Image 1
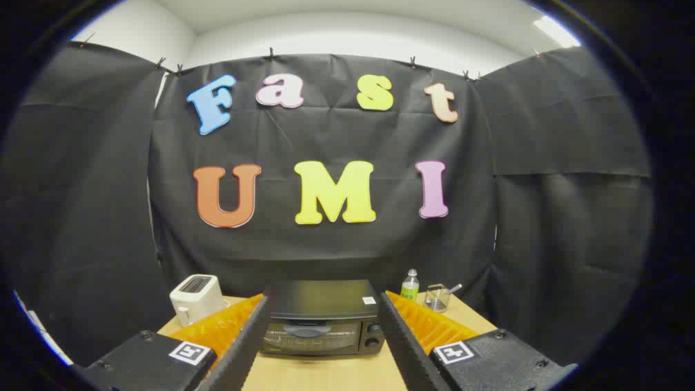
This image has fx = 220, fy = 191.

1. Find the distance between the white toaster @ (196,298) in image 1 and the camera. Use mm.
477 millimeters from the camera.
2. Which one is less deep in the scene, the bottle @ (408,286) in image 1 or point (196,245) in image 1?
It's the bottle @ (408,286) in image 1.
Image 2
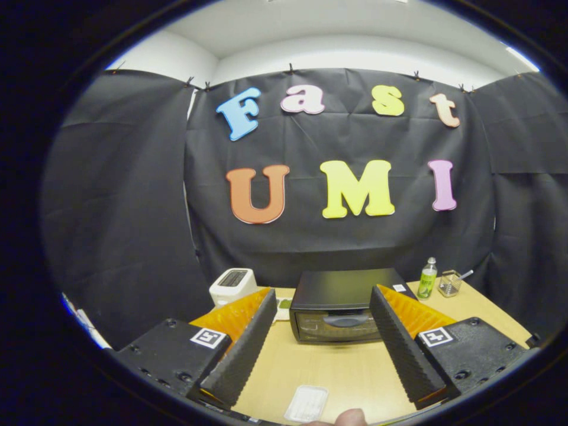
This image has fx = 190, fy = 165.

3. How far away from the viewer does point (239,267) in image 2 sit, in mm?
It's 995 millimeters away.
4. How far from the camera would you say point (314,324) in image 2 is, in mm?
About 421 millimeters.
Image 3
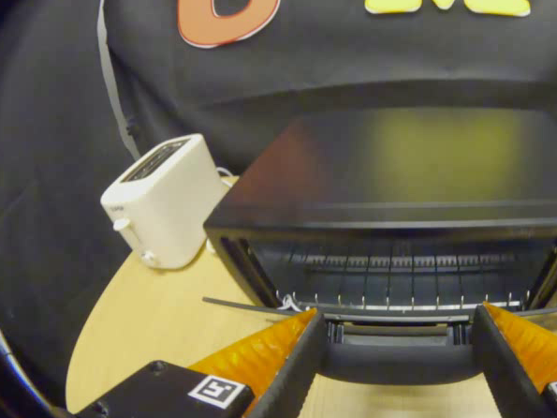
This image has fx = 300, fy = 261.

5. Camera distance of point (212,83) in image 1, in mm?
882 millimeters.
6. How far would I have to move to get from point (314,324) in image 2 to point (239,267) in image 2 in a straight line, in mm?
Somewhere around 657 millimeters.
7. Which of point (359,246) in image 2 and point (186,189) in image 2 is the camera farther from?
Point (186,189) in image 2 is the more distant one.
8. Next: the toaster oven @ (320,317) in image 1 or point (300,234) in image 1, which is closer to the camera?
The toaster oven @ (320,317) in image 1 is closer.
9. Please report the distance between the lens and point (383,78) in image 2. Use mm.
The camera is 748 millimeters from point (383,78) in image 2.
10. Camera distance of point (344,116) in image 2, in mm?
Point (344,116) in image 2 sits about 839 millimeters away.
